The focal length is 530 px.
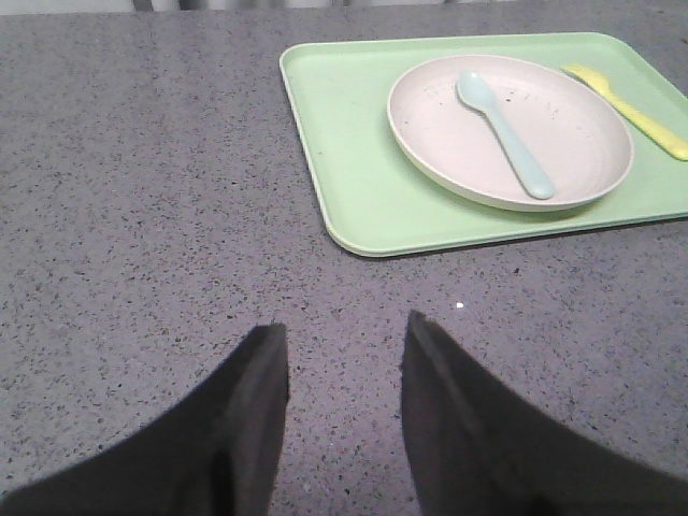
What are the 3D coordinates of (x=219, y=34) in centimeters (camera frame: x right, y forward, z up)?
(-12.7, 53.7, 20.2)

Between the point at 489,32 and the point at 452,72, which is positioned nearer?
the point at 452,72

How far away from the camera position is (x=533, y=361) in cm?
31.7

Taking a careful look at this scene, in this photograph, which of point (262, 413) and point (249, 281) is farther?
point (249, 281)

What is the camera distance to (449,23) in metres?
0.595

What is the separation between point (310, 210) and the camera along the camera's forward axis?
38.4 centimetres

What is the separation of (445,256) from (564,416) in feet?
0.405

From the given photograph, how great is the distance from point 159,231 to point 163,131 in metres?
0.109

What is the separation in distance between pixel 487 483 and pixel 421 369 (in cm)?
3.4

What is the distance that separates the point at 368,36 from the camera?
0.561 metres

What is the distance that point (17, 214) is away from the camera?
1.178ft

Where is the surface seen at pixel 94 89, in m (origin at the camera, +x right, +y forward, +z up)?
(-0.216, 0.458, 0.124)

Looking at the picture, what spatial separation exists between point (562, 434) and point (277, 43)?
522mm

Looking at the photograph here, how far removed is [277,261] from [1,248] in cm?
17.5

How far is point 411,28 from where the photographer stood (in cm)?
58.0

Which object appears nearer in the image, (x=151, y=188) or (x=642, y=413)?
(x=642, y=413)

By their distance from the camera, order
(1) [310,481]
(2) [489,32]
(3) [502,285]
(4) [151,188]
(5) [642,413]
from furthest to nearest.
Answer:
(2) [489,32] > (4) [151,188] > (3) [502,285] > (5) [642,413] > (1) [310,481]

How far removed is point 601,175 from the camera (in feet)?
1.357

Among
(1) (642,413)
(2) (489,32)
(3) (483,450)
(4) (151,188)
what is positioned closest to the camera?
(3) (483,450)

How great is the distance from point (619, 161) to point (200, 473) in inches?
16.81

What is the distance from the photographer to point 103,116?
1.428 feet

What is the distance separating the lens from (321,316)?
0.325 metres

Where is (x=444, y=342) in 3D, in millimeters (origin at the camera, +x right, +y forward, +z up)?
(20, 104, -21)
